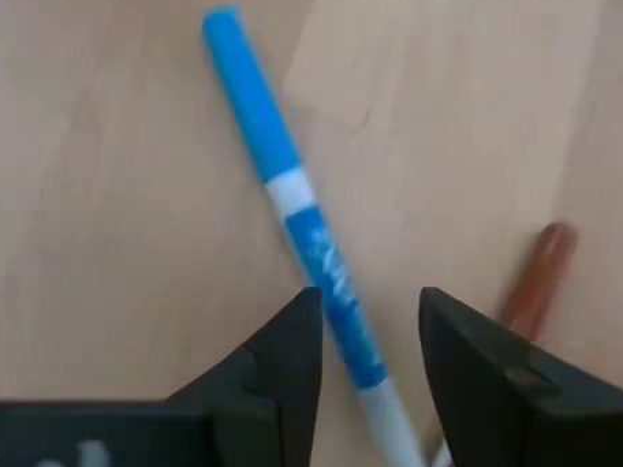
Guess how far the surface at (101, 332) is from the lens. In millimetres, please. 112 mm.
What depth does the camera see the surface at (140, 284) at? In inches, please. 4.5 in.
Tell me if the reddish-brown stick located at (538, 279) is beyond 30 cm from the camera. No.
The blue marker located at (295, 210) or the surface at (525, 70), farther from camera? The surface at (525, 70).
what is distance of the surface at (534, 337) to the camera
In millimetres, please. 130 mm.
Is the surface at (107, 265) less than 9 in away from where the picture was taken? Yes.
